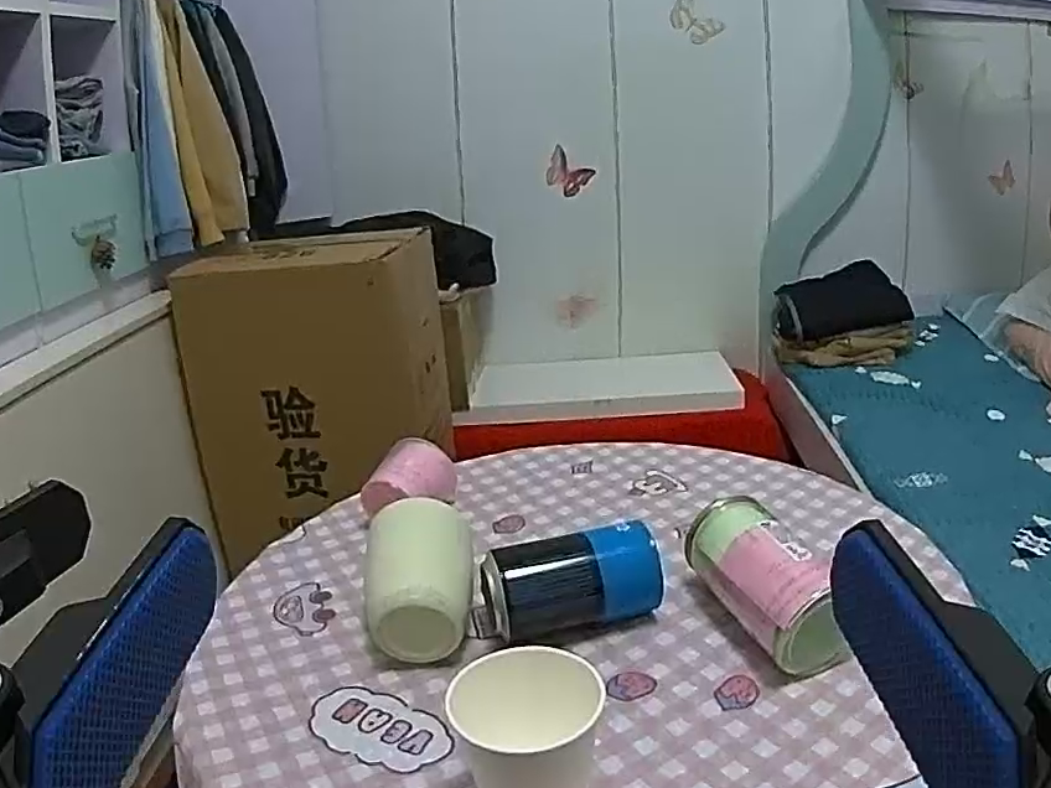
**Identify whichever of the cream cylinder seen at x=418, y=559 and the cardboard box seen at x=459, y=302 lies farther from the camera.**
cardboard box

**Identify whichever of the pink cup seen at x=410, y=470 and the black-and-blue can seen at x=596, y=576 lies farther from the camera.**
pink cup

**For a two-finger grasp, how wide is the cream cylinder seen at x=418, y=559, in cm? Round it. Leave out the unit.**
7

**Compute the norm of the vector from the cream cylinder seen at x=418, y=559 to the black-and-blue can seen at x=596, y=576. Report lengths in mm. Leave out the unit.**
116

